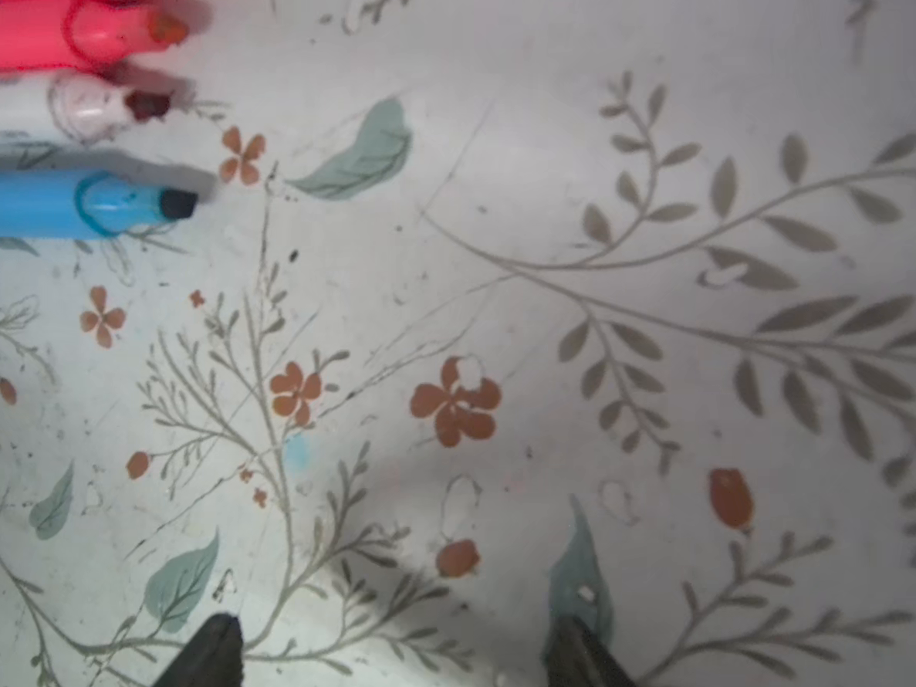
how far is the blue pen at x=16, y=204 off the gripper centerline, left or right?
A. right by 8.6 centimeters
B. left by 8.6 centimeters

B.

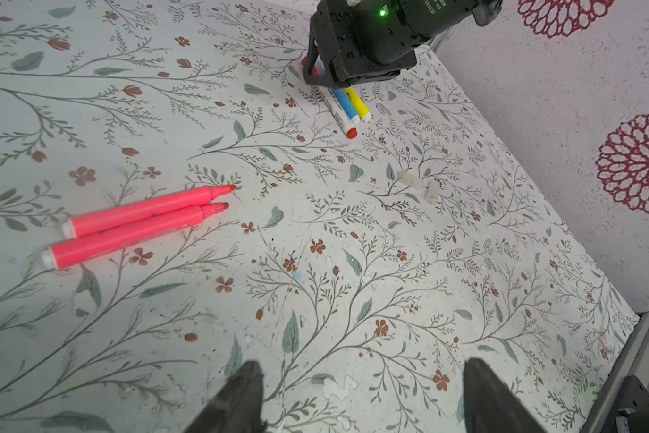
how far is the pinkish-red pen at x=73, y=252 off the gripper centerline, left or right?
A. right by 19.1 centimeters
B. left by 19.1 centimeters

B.

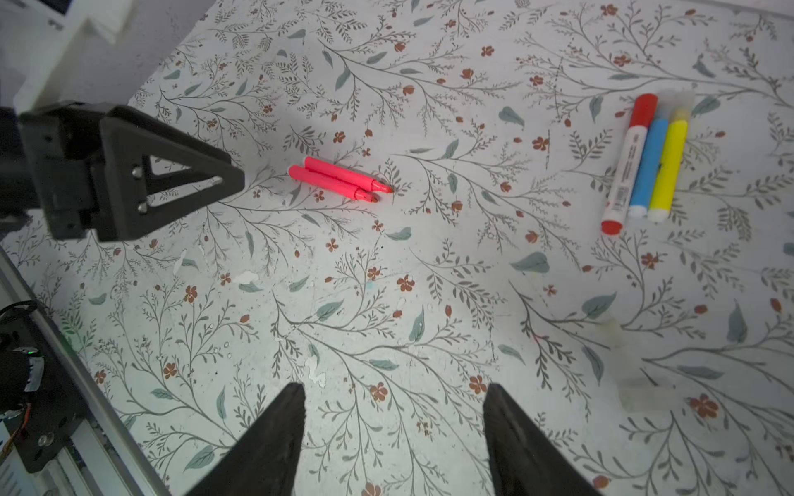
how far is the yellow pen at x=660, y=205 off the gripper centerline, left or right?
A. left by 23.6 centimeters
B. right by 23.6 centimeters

B.

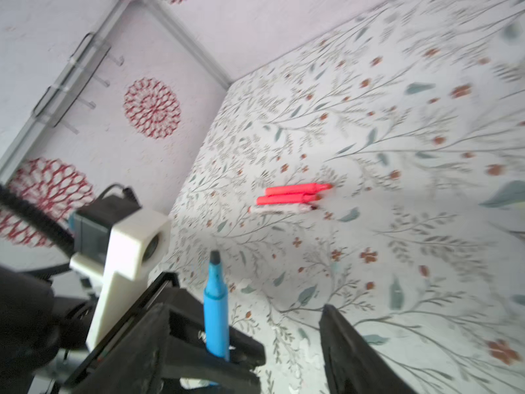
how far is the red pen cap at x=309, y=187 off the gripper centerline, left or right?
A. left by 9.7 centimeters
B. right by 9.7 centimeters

B.

